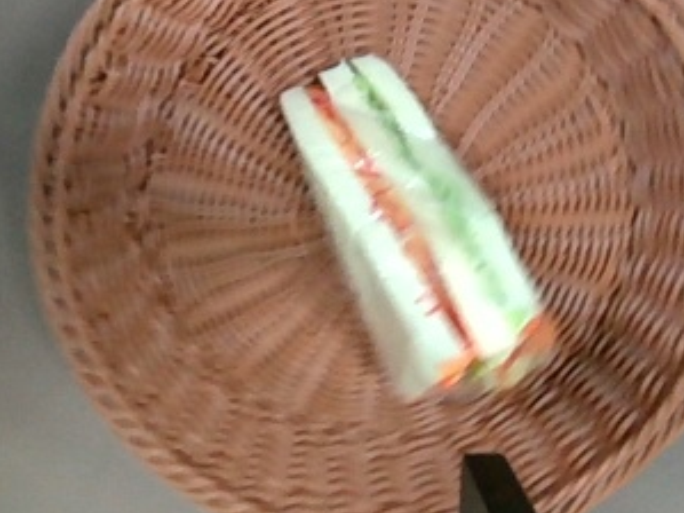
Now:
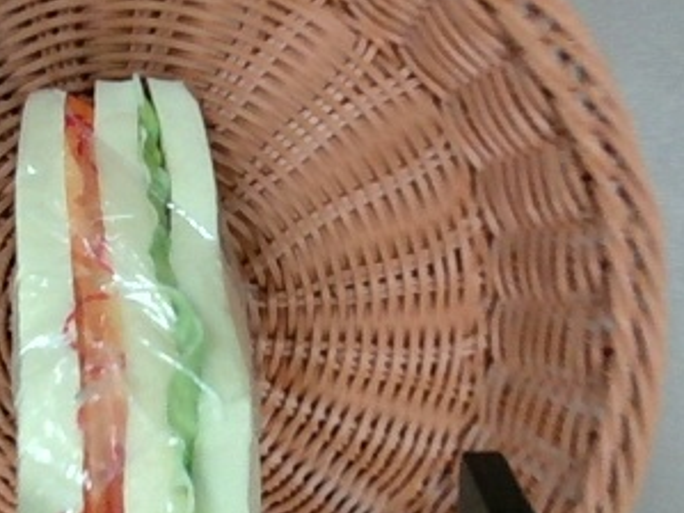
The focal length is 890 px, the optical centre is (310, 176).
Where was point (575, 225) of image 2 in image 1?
[657, 53]
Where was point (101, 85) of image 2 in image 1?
[324, 74]
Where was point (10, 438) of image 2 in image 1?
[334, 324]
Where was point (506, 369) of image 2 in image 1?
[646, 167]
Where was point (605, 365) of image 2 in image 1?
out of view
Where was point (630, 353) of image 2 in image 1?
out of view
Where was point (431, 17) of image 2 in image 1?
out of view
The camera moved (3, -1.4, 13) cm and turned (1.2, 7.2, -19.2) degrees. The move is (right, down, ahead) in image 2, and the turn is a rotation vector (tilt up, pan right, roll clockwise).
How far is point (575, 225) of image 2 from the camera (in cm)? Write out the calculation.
Match in image 1: (657, 53)
Lens distortion: small
With the camera's turn undone = (657, 53) rotated by (-1.2, -7.2, 19.2) degrees = (552, 174)
Disparity in y = 174 − 225 = -51 px
Pixels from centre = 174 − 176 = -2 px
Depth = (focal length × move down − pixels from centre × move ahead) ÷ disparity = (890 × (-1.4) − (-2) × 13) ÷ (-51) = (-1246 − (-26)) ÷ (-51) = -1220 ÷ (-51) = 23.9 cm
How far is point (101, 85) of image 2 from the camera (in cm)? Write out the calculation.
Match in image 1: (324, 74)
Lens distortion: small
With the camera's turn undone = (324, 74) rotated by (-1.2, -7.2, 19.2) degrees = (244, 84)
Disparity in x = 244 − 101 = 143 px
Pixels from centre = 244 − 310 = -66 px
Depth = (focal length × move right − pixels from centre × move ahead) ÷ disparity = (890 × 3 − (-66) × 13) ÷ 143 = (2670 − (-858)) ÷ 143 = 3528 ÷ 143 = 24.7 cm
